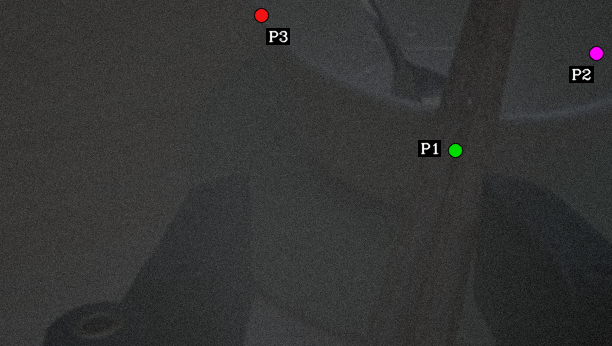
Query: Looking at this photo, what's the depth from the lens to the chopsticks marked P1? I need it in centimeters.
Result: The depth is 10.8 cm.
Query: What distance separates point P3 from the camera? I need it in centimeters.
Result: 15.9 cm, roughly.
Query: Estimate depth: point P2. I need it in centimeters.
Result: 19.5 cm from the camera.
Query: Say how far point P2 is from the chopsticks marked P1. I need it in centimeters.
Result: I get 11.6 cm.
